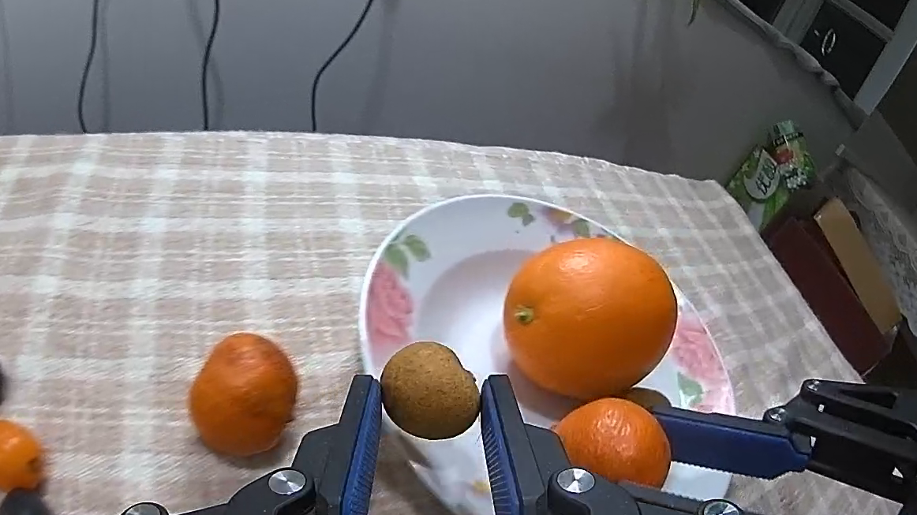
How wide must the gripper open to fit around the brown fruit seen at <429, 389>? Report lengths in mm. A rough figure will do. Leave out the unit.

22

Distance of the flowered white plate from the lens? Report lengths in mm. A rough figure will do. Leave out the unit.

207

